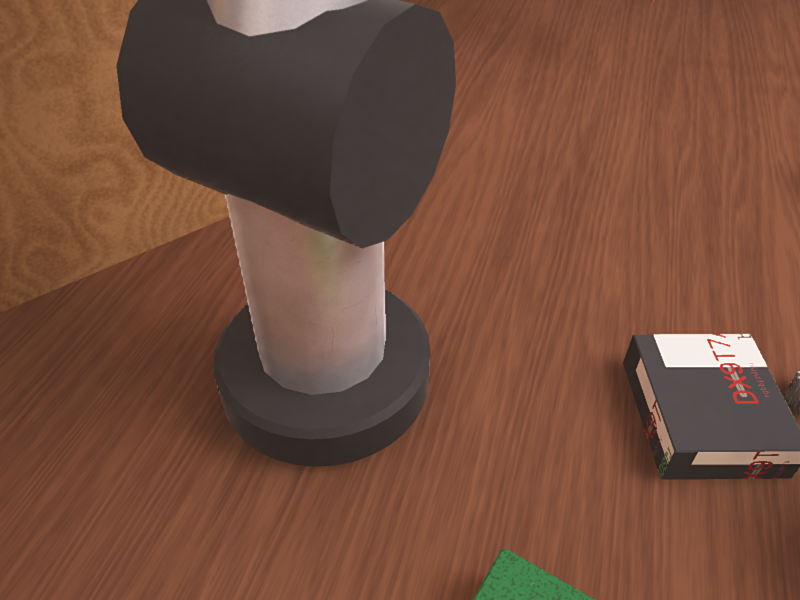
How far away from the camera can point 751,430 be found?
0.377 metres

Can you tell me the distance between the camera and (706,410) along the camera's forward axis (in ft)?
1.269

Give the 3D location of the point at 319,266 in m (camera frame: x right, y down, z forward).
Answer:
(-0.038, -0.016, 0.322)

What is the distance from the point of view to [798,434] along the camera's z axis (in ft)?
1.231

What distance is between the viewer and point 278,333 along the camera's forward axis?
0.357 meters

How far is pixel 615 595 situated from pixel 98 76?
43.2 centimetres

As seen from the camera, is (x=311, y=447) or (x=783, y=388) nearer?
(x=311, y=447)

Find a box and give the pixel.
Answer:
(711, 408)

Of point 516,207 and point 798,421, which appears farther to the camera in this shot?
point 516,207

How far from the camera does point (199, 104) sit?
0.871 feet

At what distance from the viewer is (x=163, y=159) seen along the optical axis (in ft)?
0.990

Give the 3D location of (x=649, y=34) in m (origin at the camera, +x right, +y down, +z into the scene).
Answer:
(0.309, -0.329, 0.838)

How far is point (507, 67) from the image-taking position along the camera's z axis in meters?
0.770

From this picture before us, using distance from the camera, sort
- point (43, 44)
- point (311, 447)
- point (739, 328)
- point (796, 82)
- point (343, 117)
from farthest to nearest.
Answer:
point (796, 82) → point (739, 328) → point (43, 44) → point (311, 447) → point (343, 117)

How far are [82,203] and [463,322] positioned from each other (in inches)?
11.07

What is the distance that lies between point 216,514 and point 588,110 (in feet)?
1.774

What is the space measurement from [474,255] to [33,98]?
31.9 cm

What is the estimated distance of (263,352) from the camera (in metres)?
0.383
